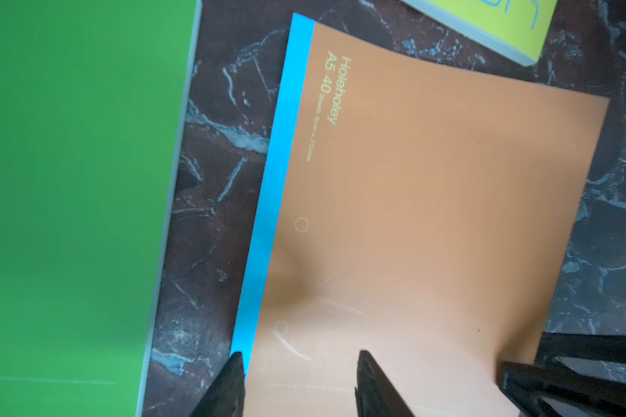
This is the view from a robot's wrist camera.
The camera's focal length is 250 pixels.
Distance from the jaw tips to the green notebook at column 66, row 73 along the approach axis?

Roughly 1.9 in

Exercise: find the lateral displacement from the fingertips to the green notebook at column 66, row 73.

Left: 3.6 in

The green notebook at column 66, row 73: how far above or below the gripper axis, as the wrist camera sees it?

Up: 3.6 in

